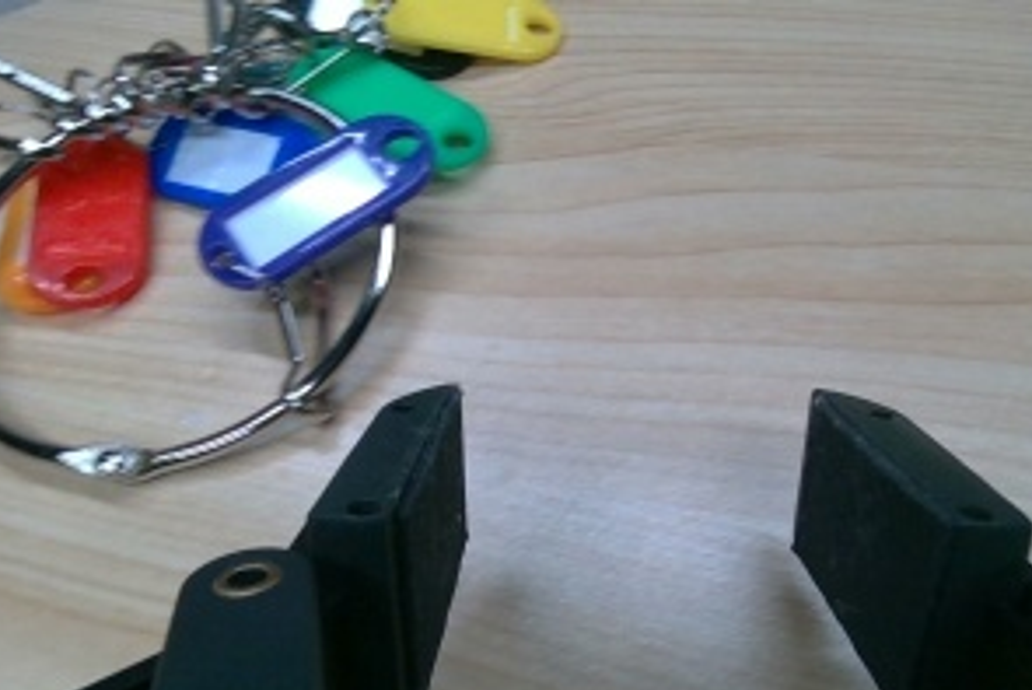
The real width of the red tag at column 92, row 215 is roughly 0.9 in.
